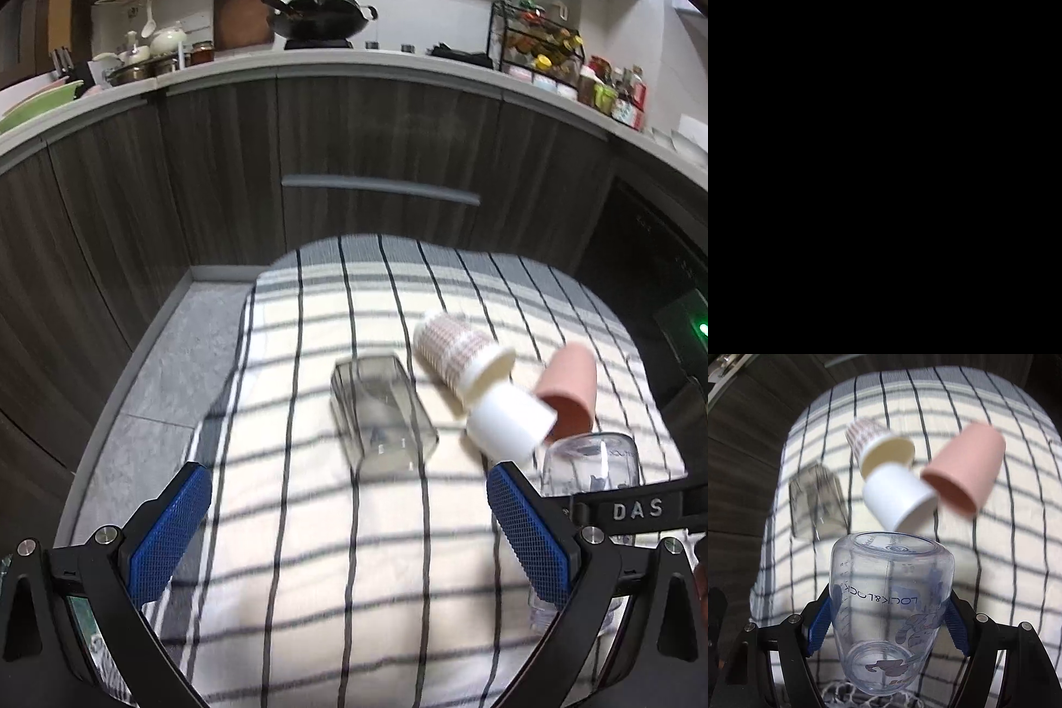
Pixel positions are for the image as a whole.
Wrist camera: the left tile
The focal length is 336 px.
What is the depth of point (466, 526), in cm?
24.4
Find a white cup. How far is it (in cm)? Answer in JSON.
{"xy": [509, 420], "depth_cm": 24.7}
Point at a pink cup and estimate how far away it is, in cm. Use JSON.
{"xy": [571, 390], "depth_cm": 25.2}
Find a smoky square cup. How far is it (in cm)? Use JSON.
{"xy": [380, 420], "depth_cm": 24.6}
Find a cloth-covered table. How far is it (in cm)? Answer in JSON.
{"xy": [255, 305], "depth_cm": 40.3}
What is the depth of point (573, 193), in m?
0.751
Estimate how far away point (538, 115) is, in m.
0.598
